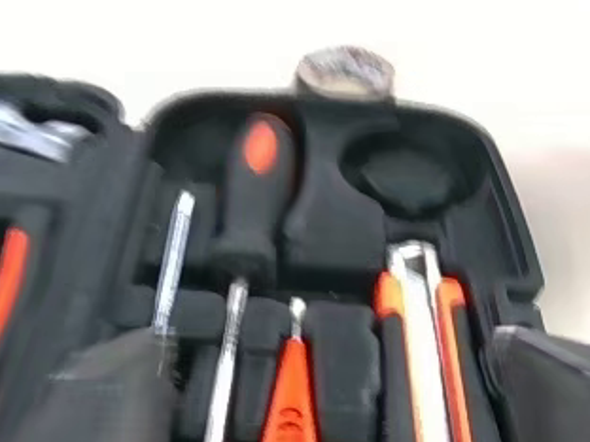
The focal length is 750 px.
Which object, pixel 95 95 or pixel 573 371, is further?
pixel 95 95

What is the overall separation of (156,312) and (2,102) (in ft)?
0.45

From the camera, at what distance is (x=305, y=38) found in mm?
421

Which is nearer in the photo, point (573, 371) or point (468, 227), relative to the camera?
point (573, 371)

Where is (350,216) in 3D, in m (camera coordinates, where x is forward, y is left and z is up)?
(0.275, -0.020, 0.001)

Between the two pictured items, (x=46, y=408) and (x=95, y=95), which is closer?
(x=46, y=408)

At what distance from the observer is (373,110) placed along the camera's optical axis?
1.068ft

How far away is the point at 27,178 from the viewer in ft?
0.91

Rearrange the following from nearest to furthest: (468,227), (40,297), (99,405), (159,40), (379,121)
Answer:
(99,405), (40,297), (468,227), (379,121), (159,40)

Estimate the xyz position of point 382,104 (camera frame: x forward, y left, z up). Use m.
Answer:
(0.325, -0.037, 0.048)

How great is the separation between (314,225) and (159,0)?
0.23m

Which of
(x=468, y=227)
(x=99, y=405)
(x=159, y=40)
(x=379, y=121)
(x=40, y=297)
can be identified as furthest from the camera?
(x=159, y=40)

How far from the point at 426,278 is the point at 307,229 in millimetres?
45

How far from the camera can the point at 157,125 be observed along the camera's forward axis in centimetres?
30.6

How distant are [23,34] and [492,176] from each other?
0.848 ft

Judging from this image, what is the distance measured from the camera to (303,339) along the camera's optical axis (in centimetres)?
23.5

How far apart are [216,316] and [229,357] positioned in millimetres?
16

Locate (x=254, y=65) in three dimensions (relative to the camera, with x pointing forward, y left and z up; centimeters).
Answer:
(39.7, 2.1, 7.9)

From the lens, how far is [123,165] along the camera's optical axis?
0.28 m

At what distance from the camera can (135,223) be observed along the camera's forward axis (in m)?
0.27

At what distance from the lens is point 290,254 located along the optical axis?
26.4 cm

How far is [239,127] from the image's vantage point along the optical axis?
324 millimetres

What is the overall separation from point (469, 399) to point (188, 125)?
0.542 feet
